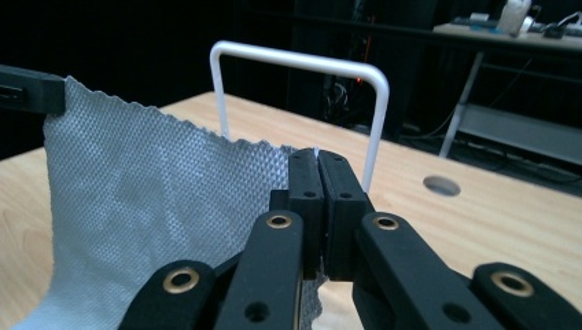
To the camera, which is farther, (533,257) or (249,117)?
(249,117)

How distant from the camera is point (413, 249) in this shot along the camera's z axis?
61 millimetres

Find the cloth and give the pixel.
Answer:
(151, 200)

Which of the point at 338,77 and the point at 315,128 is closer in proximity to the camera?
the point at 315,128

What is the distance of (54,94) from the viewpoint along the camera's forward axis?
0.19 m

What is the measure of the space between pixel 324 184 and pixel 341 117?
1904 millimetres

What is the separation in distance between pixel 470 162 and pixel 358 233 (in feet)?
6.28

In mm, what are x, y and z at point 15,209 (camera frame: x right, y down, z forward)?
(-330, 54, 356)

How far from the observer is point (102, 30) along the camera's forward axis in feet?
3.70

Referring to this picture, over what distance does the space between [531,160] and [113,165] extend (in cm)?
212.1

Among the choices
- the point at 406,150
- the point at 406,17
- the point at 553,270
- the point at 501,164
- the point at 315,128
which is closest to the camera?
the point at 553,270

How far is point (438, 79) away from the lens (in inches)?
70.70

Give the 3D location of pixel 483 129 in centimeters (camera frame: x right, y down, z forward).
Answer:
(94.8, -17.0, 145.3)

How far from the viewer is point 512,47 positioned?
81.5 cm

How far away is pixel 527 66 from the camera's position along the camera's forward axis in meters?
1.47

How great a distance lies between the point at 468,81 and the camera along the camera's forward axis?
1.39m

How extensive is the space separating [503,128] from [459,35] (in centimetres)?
75.0

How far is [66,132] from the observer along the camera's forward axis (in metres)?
0.19
